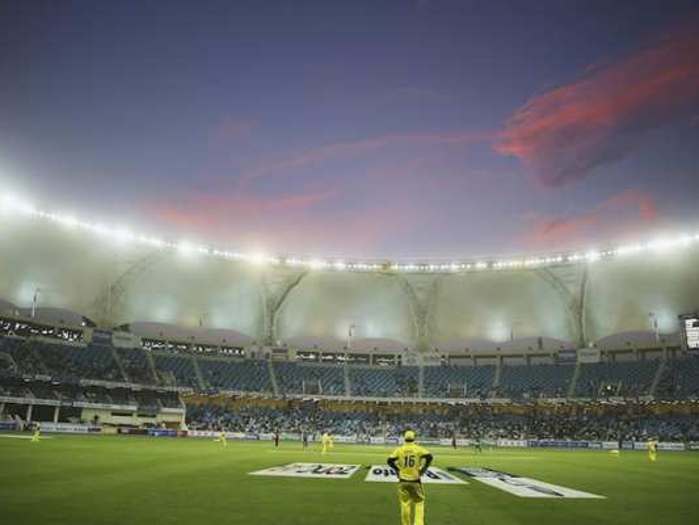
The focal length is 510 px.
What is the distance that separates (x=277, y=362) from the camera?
7528cm

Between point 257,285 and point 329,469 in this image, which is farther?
point 257,285

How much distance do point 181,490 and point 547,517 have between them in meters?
9.72

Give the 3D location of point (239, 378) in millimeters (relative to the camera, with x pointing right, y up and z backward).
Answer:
(-15122, -15941, -69656)

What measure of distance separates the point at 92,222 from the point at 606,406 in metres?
64.7

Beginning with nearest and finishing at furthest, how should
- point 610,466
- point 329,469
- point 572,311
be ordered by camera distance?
point 329,469, point 610,466, point 572,311

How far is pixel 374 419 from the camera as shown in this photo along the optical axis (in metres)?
69.5

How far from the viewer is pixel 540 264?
66051 mm

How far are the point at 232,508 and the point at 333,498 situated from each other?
3099 mm

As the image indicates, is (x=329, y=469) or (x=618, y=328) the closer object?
(x=329, y=469)

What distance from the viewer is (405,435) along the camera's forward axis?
9.33 metres

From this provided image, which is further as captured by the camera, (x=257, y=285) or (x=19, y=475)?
(x=257, y=285)

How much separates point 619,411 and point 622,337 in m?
10.5

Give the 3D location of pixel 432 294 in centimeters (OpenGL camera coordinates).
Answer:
(1197, -470, -7418)

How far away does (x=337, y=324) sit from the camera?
7966 cm

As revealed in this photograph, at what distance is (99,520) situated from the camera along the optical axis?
9633 millimetres

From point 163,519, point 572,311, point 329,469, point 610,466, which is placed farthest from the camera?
point 572,311

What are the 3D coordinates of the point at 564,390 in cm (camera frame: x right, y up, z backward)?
(2780, -1657, -6634)

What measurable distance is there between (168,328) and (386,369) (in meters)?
32.7

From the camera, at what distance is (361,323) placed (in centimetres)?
7947

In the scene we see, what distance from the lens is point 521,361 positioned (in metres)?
76.4

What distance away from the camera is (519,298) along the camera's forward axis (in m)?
73.1

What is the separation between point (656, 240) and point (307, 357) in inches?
1941
